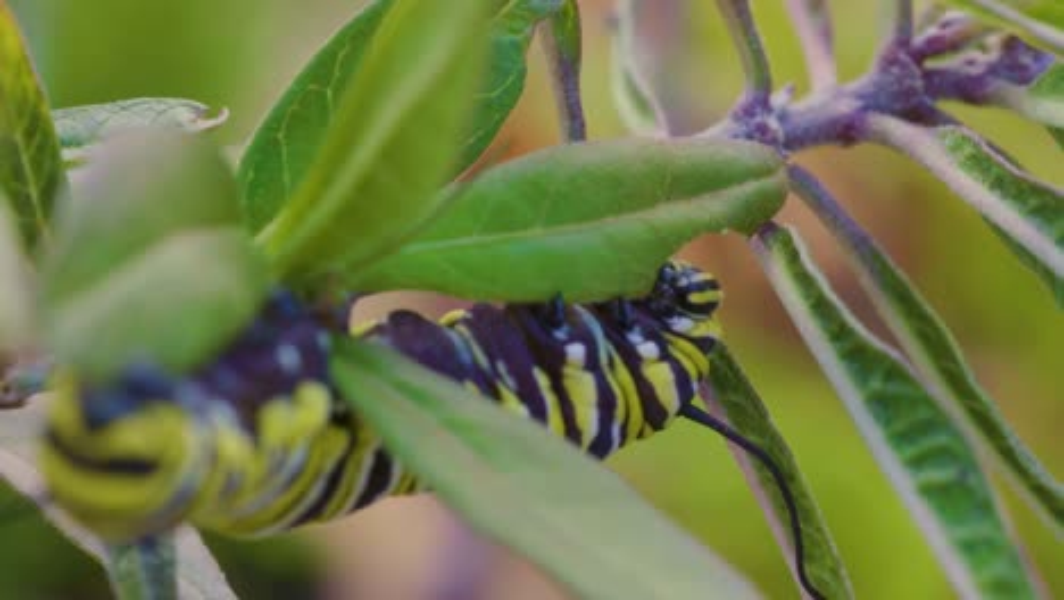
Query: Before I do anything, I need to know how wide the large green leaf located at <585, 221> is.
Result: ~10 millimetres
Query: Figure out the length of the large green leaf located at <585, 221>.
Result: ~28 millimetres
